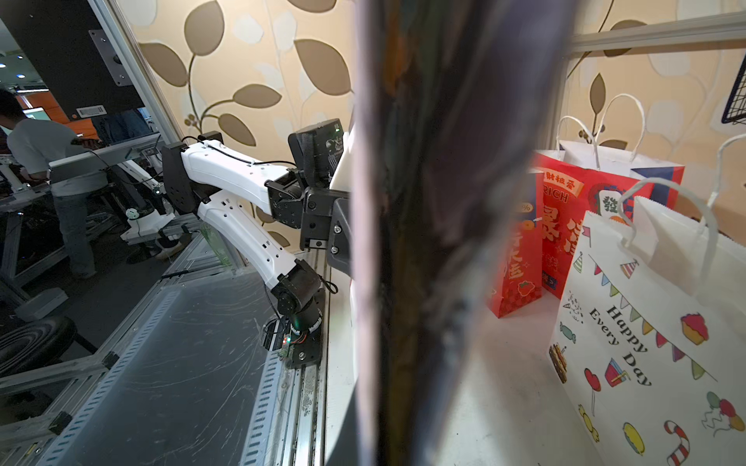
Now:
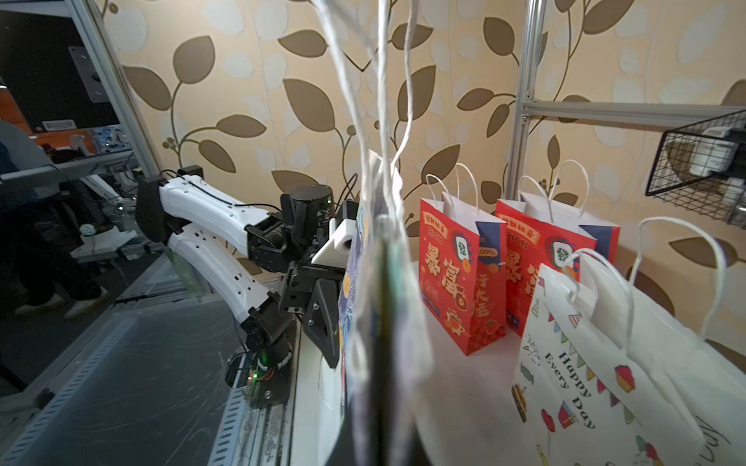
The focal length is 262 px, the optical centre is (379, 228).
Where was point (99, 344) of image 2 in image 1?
[151, 314]
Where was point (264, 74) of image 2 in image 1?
[275, 37]
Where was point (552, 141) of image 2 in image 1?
[596, 81]
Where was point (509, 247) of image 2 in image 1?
[545, 203]
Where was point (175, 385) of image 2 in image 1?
[218, 348]
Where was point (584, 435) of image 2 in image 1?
[637, 392]
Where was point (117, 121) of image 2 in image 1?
[141, 104]
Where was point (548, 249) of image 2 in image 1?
[592, 199]
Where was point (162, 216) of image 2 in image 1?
[189, 184]
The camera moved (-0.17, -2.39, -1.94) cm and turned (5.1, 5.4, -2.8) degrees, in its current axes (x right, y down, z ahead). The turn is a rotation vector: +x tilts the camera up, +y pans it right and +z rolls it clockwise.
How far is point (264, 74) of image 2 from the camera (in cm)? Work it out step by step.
Same point in image 1: (275, 37)
Lens distortion: small, but non-square pixels can throw off triangulation
Depth ≈ 64.7 cm
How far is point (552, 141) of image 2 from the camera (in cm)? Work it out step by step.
Same point in image 1: (596, 81)
Lens distortion: small, but non-square pixels can throw off triangulation
Depth ≈ 71.1 cm
